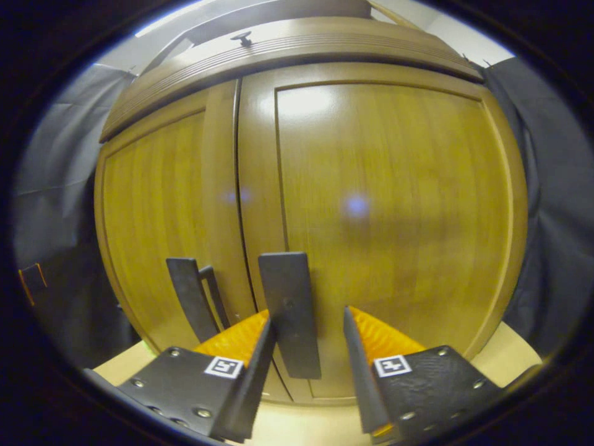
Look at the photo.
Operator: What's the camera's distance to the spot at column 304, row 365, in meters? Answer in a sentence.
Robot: The spot at column 304, row 365 sits 0.126 m from the camera.
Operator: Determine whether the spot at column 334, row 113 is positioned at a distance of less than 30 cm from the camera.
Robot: yes
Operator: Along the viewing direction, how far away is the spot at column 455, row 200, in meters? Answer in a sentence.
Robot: From the viewpoint of this photo, the spot at column 455, row 200 is 0.133 m away.
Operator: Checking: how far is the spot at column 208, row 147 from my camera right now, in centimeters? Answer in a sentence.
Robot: The spot at column 208, row 147 is at a depth of 15.6 cm.
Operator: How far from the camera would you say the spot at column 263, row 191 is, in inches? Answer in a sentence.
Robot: The camera is separated from the spot at column 263, row 191 by 6.0 in.
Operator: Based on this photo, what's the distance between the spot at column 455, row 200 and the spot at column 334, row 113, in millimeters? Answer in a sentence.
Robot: The spot at column 455, row 200 and the spot at column 334, row 113 sit about 137 mm from each other.
